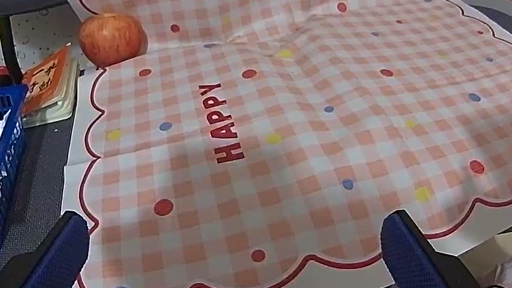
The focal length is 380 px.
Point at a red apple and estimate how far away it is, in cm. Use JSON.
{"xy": [111, 38], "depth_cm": 42.6}
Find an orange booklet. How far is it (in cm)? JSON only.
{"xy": [43, 80], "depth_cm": 39.6}
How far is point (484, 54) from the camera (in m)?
0.403
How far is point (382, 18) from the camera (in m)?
0.487
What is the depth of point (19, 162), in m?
0.324
